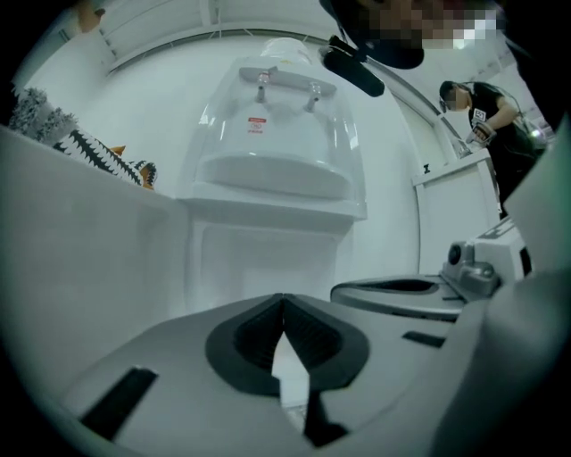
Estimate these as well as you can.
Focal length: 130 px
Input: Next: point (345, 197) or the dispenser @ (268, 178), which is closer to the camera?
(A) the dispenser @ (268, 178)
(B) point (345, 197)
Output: A
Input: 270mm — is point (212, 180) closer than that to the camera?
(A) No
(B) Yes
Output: B
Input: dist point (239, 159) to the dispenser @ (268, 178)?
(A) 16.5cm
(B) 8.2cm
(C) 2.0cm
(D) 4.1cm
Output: D
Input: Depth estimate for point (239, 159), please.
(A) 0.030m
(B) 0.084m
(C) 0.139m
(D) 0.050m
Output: C
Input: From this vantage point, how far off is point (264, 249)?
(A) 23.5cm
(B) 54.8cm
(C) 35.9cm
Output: C
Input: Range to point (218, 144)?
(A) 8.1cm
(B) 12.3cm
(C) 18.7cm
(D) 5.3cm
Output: C
